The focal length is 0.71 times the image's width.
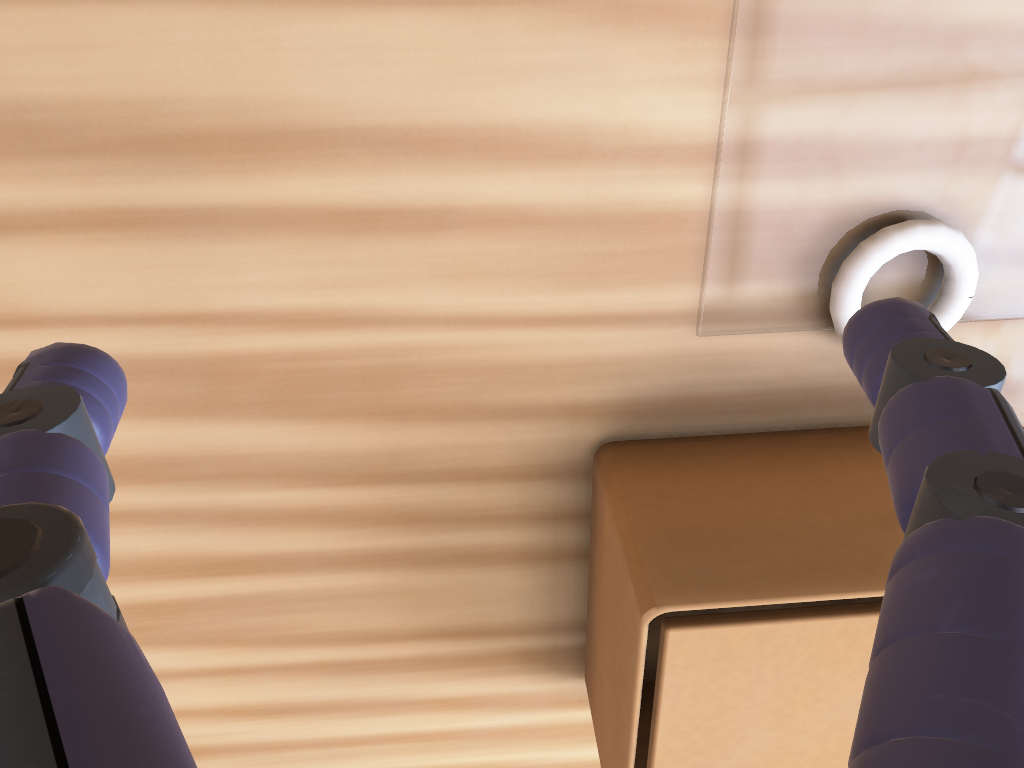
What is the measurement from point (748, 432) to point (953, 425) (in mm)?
313

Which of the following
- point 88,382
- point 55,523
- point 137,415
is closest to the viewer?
point 55,523

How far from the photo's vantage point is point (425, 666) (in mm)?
481

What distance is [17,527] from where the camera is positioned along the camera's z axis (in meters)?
0.083

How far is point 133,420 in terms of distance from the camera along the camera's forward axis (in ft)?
1.220

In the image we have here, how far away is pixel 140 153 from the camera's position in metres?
0.307

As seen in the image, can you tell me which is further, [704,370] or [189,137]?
[704,370]

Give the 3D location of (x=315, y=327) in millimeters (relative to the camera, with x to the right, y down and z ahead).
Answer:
(-95, -27, 353)

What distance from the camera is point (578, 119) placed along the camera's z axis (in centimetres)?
31.3

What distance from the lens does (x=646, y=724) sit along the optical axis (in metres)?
0.466

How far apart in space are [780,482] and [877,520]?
0.046 m

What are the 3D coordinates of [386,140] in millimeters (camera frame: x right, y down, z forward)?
(-53, -103, 312)

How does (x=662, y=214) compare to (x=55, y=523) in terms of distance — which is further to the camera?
(x=662, y=214)

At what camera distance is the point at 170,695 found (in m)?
0.478

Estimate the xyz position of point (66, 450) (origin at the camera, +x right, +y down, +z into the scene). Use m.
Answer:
(-0.062, 0.009, 0.102)

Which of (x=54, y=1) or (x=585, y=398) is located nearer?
(x=54, y=1)

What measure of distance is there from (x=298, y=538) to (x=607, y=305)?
0.719 feet

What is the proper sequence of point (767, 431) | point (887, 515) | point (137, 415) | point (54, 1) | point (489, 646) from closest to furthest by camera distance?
point (54, 1), point (887, 515), point (137, 415), point (767, 431), point (489, 646)

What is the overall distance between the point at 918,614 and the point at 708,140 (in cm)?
28.3

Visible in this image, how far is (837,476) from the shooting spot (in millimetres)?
364

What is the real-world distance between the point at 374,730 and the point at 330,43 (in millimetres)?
436

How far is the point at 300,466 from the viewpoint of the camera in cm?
39.3

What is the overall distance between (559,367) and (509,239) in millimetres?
73
